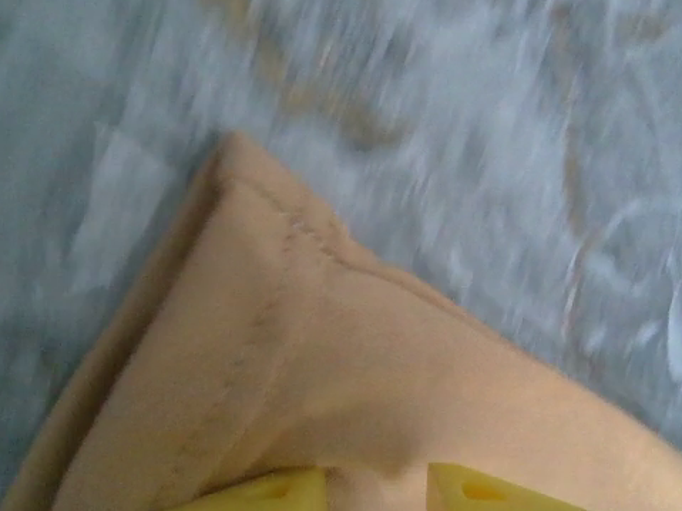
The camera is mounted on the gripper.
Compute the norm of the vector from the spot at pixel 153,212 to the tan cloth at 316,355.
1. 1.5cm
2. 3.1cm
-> 2
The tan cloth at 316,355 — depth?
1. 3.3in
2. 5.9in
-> 1
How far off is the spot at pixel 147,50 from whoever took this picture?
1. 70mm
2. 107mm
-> 1
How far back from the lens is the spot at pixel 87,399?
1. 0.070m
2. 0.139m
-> 1
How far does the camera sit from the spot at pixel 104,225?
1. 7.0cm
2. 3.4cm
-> 1
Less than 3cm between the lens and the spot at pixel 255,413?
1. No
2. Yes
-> 1
